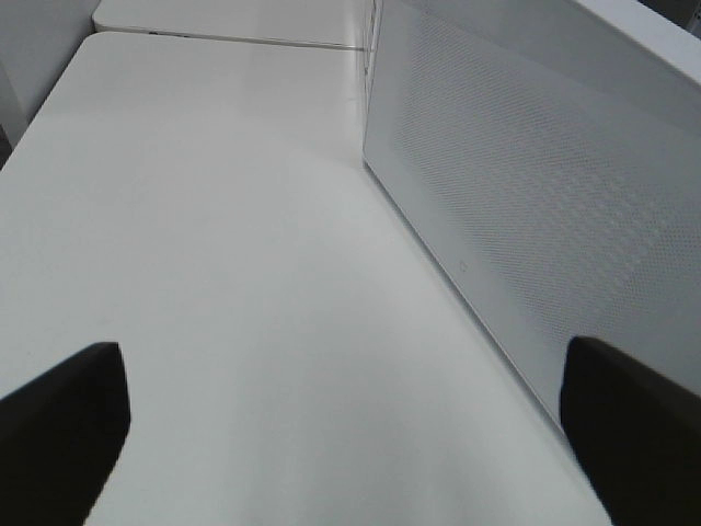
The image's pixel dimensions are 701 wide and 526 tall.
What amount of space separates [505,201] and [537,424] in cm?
15.1

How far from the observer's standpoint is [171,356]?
1.250 ft

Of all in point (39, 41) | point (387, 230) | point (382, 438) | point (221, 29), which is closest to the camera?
point (382, 438)

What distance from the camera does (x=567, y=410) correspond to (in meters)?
0.12

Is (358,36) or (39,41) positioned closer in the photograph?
(39,41)

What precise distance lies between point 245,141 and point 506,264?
299mm

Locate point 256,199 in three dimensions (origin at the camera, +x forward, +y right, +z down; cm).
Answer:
(49.1, -8.3, -3.6)

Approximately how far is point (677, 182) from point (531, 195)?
3.73 inches

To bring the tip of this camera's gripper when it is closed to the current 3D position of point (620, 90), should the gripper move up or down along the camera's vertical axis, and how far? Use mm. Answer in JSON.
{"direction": "up", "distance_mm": 100}

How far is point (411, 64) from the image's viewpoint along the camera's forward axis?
41.6 cm

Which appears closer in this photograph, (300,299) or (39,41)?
(300,299)

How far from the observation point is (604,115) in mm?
265

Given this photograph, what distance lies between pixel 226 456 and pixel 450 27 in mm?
311

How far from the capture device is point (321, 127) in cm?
56.7

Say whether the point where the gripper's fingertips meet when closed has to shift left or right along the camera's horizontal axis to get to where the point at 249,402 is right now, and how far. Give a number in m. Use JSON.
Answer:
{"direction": "left", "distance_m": 0.066}

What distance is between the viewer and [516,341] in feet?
1.27

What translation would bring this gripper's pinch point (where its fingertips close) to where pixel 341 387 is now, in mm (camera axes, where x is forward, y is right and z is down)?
(252, -5, 70)

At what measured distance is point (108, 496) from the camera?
0.32 m

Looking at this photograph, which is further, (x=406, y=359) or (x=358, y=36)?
(x=358, y=36)

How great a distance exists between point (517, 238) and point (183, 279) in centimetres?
25.3

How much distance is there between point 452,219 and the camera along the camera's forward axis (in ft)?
1.37

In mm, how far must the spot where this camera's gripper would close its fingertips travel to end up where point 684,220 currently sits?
194

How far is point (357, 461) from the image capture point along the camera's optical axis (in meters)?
0.34

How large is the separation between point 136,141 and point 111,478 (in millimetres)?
324

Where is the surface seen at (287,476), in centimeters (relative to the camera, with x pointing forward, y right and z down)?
(33.1, -3.7, 14.4)

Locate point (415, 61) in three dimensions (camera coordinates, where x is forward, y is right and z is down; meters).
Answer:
(0.411, 0.051, -0.134)

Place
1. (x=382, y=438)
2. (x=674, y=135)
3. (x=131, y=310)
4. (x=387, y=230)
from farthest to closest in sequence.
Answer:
1. (x=387, y=230)
2. (x=131, y=310)
3. (x=382, y=438)
4. (x=674, y=135)
